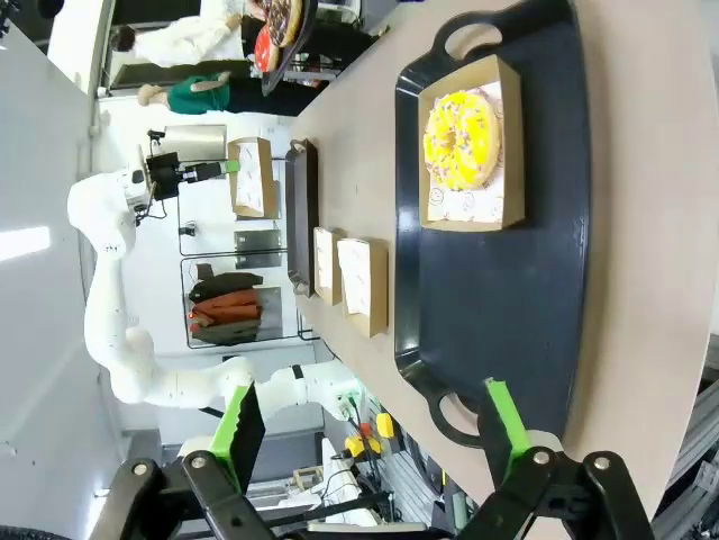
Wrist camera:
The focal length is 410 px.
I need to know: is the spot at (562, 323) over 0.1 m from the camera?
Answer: yes
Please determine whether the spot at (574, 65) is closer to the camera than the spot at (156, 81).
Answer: yes
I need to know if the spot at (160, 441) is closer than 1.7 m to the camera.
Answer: no
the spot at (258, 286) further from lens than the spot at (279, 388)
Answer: yes
